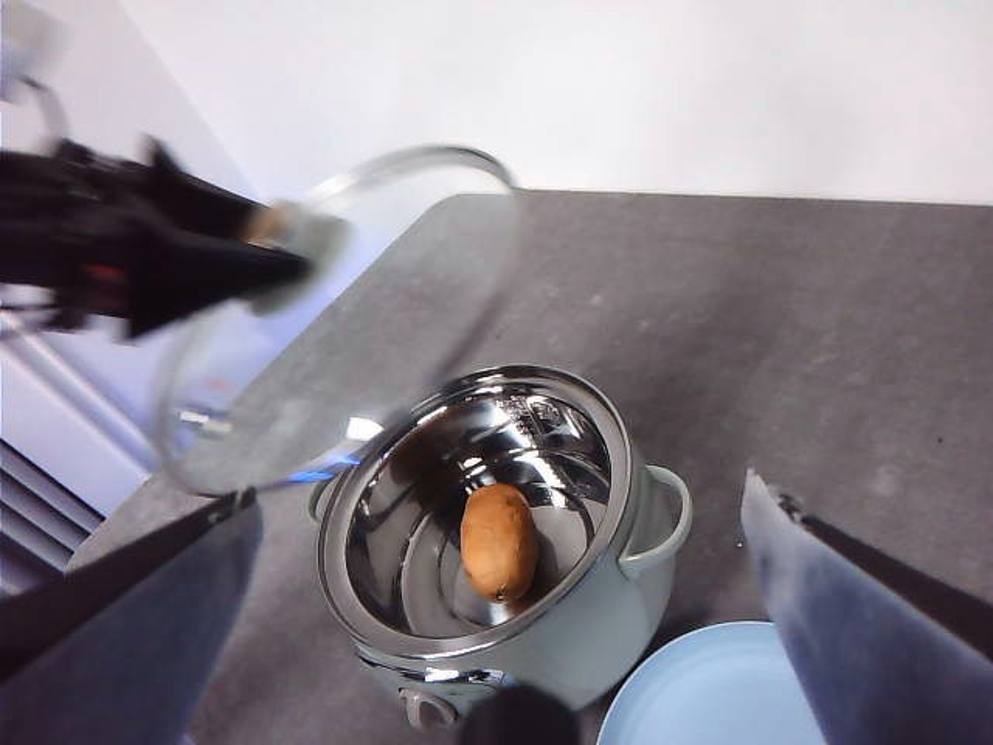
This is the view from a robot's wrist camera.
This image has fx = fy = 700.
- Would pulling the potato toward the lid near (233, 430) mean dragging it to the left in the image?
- yes
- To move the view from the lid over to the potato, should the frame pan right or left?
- right
